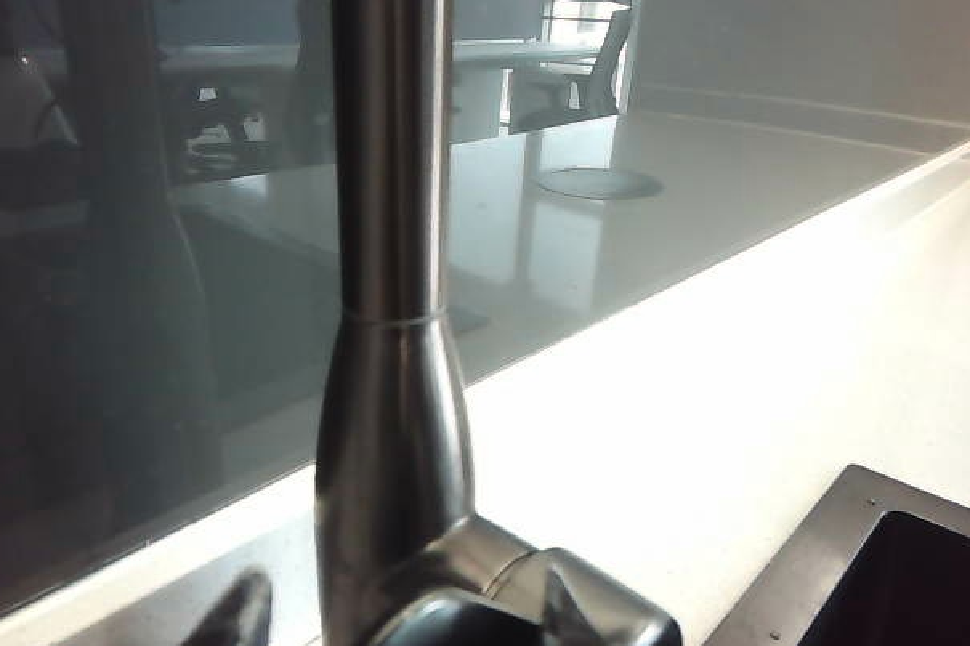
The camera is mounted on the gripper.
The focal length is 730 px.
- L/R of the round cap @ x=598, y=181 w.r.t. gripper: Right
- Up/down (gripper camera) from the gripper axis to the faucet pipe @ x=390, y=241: Up
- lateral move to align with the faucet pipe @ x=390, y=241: 1 centimetre left
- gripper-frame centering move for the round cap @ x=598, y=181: Right 7 centimetres, down 4 centimetres
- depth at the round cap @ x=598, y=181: 35 centimetres
